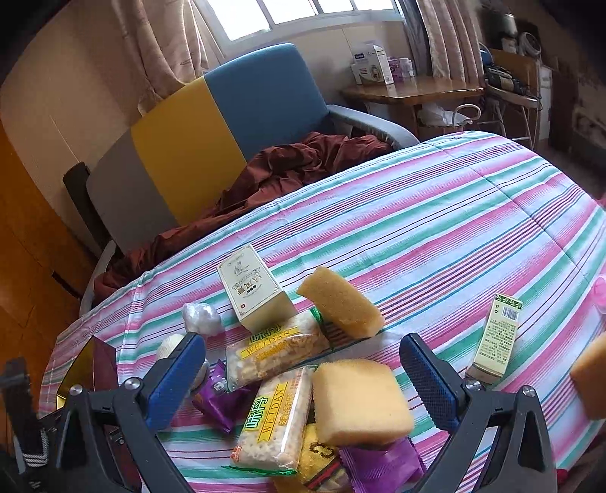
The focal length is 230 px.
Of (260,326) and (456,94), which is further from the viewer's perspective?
(456,94)

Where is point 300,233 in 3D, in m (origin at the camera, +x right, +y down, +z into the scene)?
(-0.003, -0.045, 0.332)

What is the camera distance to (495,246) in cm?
20.6

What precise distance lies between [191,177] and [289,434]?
0.920 meters

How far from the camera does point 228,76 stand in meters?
0.629

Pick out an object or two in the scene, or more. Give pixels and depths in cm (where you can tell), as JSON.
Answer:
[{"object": "maroon blanket", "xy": [280, 167], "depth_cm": 53.8}, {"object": "cream box", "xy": [253, 288], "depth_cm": 22.8}, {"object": "small green box", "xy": [496, 341]}, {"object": "sponge", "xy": [360, 402], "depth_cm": 12.5}, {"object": "wooden side table", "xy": [412, 90], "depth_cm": 62.6}]

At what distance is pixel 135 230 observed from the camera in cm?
86.4

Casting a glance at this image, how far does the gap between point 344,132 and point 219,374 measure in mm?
809

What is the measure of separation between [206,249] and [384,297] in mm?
313

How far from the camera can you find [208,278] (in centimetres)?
34.0

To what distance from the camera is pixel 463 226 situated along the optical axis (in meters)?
0.241

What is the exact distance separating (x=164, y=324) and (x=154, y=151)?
775mm

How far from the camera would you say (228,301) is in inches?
11.72

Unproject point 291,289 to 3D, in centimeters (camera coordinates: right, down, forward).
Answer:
(-1.3, 2.9, 27.5)

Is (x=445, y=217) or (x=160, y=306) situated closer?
(x=445, y=217)

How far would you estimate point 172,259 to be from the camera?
0.419m

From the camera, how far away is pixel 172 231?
1.463 feet

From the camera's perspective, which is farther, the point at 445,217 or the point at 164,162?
the point at 164,162
